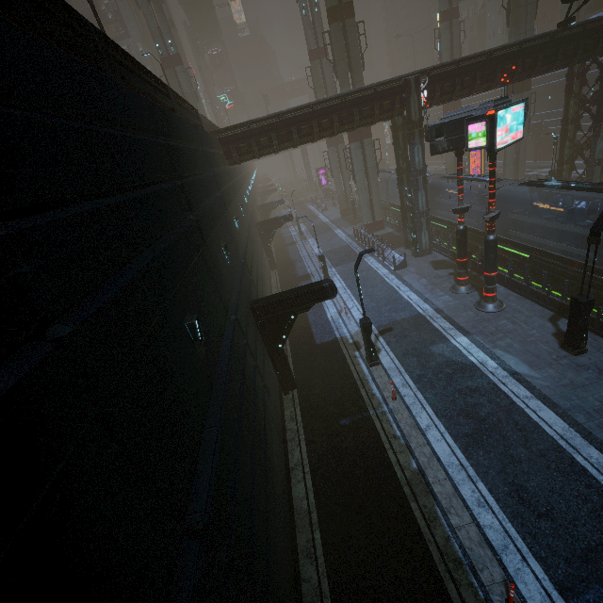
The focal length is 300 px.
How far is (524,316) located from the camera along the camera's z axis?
1486 cm

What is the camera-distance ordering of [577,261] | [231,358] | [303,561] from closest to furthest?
[231,358] → [303,561] → [577,261]

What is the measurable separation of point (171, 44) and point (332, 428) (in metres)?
40.9

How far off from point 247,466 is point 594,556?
8369 mm

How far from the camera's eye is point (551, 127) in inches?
1524

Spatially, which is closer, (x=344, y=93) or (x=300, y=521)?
(x=300, y=521)

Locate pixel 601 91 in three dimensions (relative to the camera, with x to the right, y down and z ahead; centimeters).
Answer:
(2048, -1431, 2058)

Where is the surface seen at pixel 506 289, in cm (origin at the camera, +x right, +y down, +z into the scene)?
(1168, -67, 1719)

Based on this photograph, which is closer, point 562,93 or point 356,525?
point 356,525

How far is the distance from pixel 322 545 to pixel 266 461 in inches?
126

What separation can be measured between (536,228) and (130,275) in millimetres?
23118

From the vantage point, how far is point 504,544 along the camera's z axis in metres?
7.62

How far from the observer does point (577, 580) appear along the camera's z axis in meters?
6.76

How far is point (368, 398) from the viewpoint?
12.9m

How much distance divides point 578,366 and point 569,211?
7733 millimetres

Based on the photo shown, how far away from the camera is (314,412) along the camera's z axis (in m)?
13.0

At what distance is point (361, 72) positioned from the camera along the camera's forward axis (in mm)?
26531

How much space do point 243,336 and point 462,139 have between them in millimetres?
13884

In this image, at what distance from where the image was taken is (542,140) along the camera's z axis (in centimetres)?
4047

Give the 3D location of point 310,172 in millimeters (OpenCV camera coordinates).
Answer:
(2123, -30499, 71500)

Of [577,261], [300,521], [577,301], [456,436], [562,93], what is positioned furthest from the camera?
[562,93]

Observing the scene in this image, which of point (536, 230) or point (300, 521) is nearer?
point (300, 521)

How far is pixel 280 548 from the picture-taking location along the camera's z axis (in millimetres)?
7633
